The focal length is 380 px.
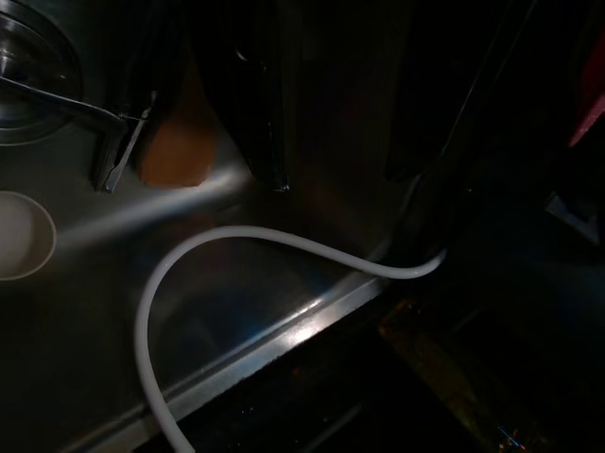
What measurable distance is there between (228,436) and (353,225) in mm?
247

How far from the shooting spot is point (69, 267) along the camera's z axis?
371mm

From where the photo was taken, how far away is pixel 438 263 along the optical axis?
39.1 centimetres

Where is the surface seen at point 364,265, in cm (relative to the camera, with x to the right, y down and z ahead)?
(6.2, 3.3, 37.4)

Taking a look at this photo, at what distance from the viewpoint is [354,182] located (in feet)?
1.251

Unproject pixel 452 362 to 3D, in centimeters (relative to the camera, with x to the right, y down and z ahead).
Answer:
(17.2, 15.0, 42.7)

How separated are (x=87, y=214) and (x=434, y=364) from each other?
1.329ft

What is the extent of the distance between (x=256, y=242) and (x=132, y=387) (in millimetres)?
183

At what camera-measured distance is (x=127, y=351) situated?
0.326 meters

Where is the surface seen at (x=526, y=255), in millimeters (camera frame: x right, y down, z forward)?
(208, 21, 346)

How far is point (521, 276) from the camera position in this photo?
34.5 cm

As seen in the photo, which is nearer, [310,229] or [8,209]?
[8,209]

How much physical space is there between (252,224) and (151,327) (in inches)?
6.03

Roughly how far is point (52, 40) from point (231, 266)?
243mm

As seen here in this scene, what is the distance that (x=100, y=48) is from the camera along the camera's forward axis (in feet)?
0.993

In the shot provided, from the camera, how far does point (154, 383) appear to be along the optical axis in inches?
12.04

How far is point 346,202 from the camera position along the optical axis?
400 mm

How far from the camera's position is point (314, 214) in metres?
0.425

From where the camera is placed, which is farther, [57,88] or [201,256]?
[201,256]

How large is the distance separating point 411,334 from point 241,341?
206mm

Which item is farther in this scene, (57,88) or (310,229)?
(310,229)
